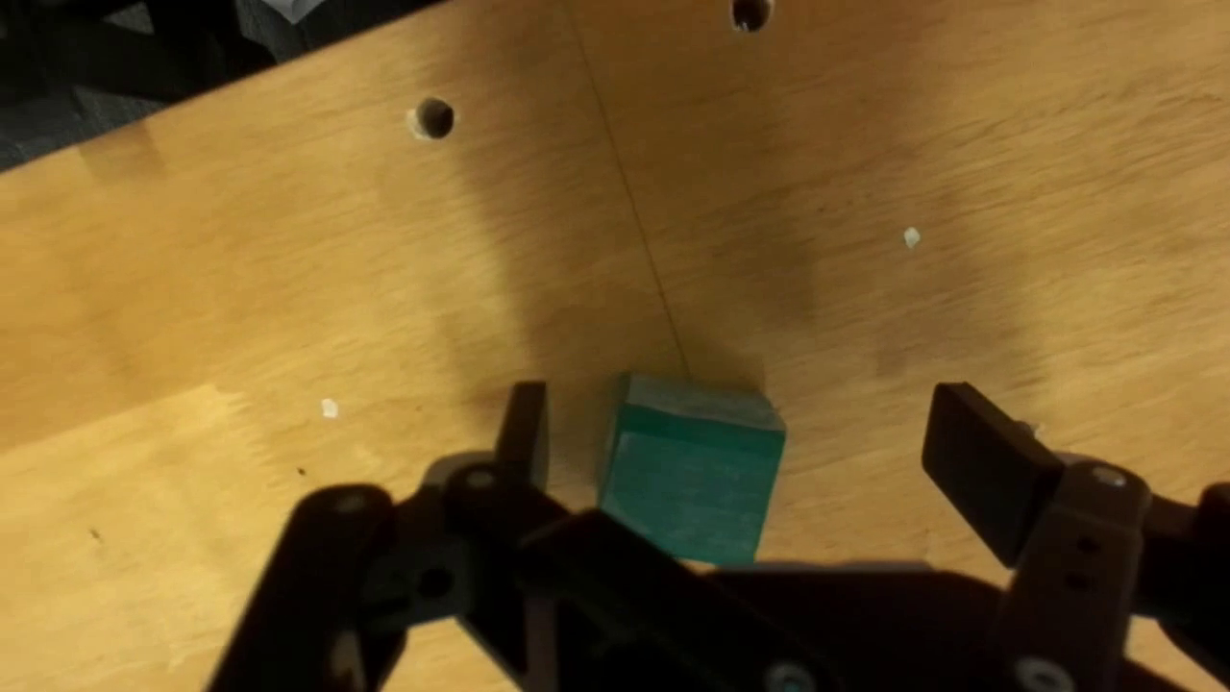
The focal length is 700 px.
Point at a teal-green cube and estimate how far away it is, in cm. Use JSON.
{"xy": [698, 435], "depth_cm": 16.4}
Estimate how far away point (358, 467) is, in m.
0.198
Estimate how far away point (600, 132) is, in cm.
17.4
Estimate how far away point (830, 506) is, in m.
0.198
